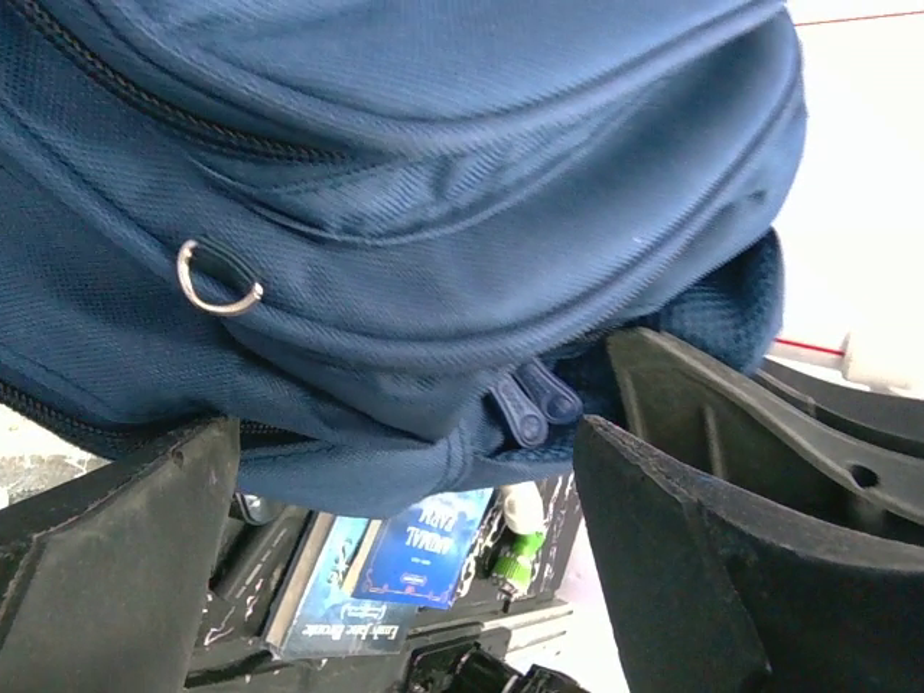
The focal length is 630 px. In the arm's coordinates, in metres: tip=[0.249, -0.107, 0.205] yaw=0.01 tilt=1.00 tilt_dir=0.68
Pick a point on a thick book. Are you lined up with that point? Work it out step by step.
Thick book: at (407, 573)
Spot straight below the gripper: (401, 426)
Gap right in the image ≈ 0.199 m
Gap up in the image ≈ -0.246 m
Image right, in the arm's axes = (cos(yaw), sin(yaw)) = (cos(0.01), sin(0.01)) = (1.000, 0.010)
Image up, in the arm's axes = (-sin(yaw), cos(yaw)) = (-0.010, 1.000)
Move = gap right · image right + gap up · image up = 0.199 · (1.000, 0.010) + (-0.246) · (-0.010, 1.000) = (0.201, -0.244) m
New position = tip + move = (0.249, -0.107) + (0.201, -0.244) = (0.450, -0.351) m
Length of the move = √(0.201² + (-0.244)²) = 0.316 m
Lined up (within 0.02 m)? 0.316 ≥ 0.02, so no
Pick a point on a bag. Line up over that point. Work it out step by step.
Bag: at (306, 217)
Spot straight below the gripper: (401, 426)
Gap right in the image ≈ -0.028 m
Gap up in the image ≈ 0.052 m
Image right, in the arm's axes = (cos(yaw), sin(yaw)) = (cos(0.01), sin(0.01)) = (1.000, 0.010)
Image up, in the arm's axes = (-sin(yaw), cos(yaw)) = (-0.010, 1.000)
Move = gap right · image right + gap up · image up = -0.028 · (1.000, 0.010) + 0.052 · (-0.010, 1.000) = (-0.029, 0.052) m
New position = tip + move = (0.249, -0.107) + (-0.029, 0.052) = (0.220, -0.055) m
Length of the move = √((-0.029)² + 0.052²) = 0.060 m
Lined up already (within 0.02 m)? 0.060 ≥ 0.02, so no
